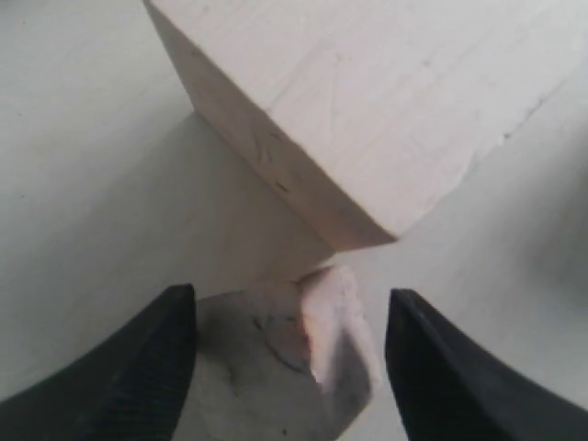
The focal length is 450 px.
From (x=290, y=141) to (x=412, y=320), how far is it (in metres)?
0.047

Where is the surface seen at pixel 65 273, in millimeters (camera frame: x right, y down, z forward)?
(-80, 26, 161)

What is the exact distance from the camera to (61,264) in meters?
0.162

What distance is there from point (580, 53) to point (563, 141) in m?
0.098

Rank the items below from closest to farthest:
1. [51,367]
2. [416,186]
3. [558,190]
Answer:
[416,186], [51,367], [558,190]

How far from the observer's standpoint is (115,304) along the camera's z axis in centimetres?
16.0

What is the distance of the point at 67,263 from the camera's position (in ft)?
0.531

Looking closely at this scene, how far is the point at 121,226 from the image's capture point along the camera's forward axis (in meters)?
0.165

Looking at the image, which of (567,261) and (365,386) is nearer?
(365,386)

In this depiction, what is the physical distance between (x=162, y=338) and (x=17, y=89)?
0.131 m

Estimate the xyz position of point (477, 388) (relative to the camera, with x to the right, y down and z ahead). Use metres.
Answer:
(0.030, 0.030, 0.074)

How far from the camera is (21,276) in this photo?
0.160 m

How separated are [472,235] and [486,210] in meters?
0.011

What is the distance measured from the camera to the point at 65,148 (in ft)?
0.553

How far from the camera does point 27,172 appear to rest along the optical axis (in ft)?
0.545

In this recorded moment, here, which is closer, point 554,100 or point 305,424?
point 305,424

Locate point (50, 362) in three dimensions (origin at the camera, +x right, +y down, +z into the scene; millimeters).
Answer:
(-83, 55, 156)

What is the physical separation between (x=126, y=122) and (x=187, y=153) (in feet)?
0.085

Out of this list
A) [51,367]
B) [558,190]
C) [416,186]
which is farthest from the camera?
[558,190]

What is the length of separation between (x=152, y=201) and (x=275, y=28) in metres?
0.094

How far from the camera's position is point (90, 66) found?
17.5 centimetres

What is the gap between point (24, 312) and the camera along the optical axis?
0.518 feet

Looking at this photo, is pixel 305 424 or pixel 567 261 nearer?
pixel 305 424
